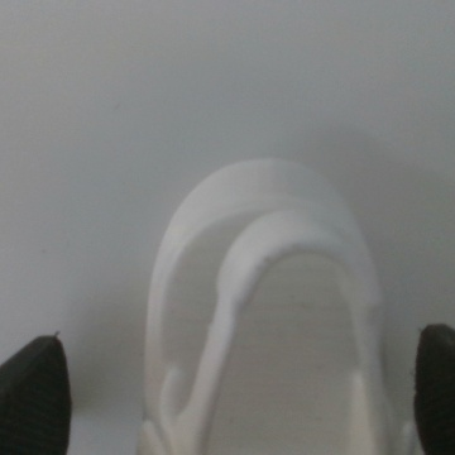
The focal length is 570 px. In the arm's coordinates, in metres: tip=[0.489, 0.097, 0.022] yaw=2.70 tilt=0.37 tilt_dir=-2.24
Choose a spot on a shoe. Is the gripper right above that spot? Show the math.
Shoe: at (260, 317)
Going straight down, the gripper lands at: (238, 349)
Error right in the picture ≈ 0.006 m
Error up in the picture ≈ 0.007 m
Picture right, in the arm's axes = (cos(yaw), sin(yaw)) = (cos(2.70), sin(2.70)) = (-0.904, 0.427)
Picture up, in the arm's axes = (-sin(yaw), cos(yaw)) = (-0.427, -0.904)
Move = error right · picture right + error up · picture up = 0.006 · (-0.904, 0.427) + 0.007 · (-0.427, -0.904) = (-0.008, -0.004) m
New position = tip + move = (0.489, 0.097) + (-0.008, -0.004) = (0.481, 0.093) m
Length of the move = √((-0.008)² + (-0.004)²) = 0.009 m
Lined up (within 0.02 m)? 0.009 < 0.02, so yes
